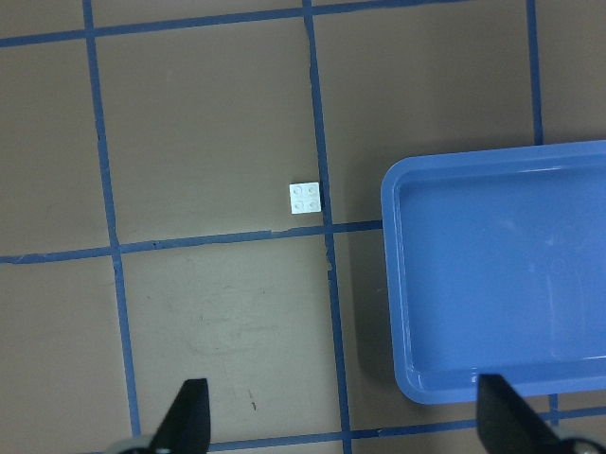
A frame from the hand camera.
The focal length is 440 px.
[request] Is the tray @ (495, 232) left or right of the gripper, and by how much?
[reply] right by 7.8 inches
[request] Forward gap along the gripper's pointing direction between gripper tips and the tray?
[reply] 13.2 inches
